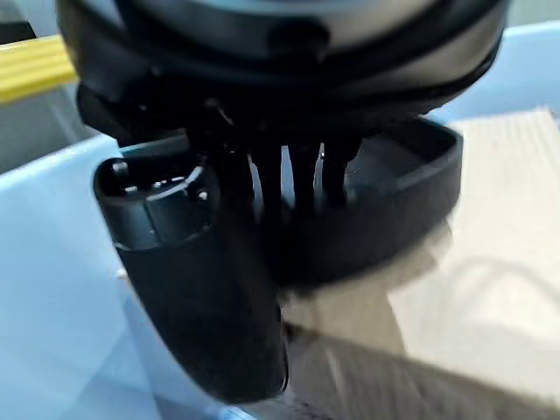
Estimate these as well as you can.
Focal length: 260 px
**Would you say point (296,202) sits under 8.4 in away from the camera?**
Yes

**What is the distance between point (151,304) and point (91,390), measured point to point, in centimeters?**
About 21.3 cm

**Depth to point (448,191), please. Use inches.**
About 4.2 in

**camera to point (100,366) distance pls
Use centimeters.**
About 21.3 cm

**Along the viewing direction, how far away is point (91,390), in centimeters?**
About 20.2 cm

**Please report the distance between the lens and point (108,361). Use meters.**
About 0.219 m

